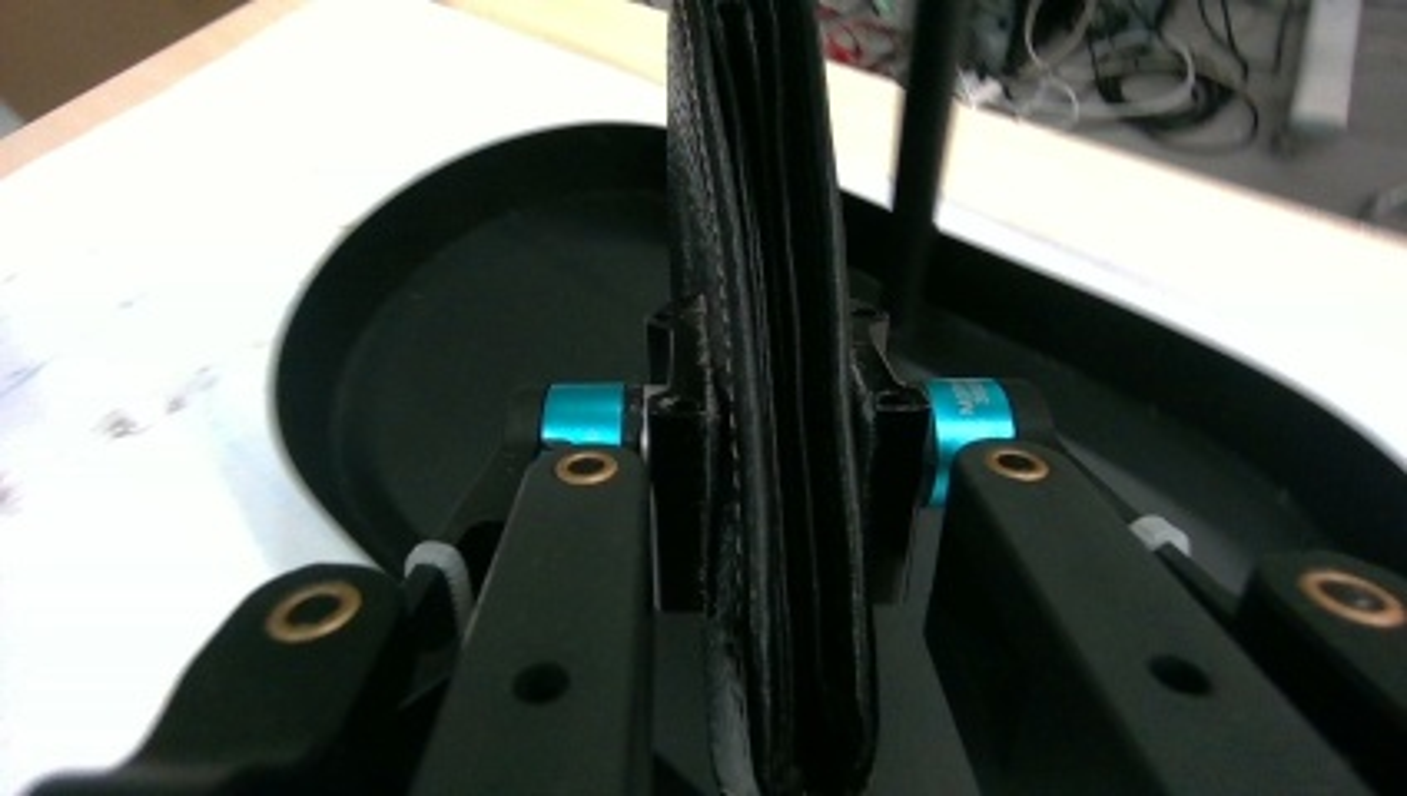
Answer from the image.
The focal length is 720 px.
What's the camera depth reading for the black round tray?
About 0.239 meters.
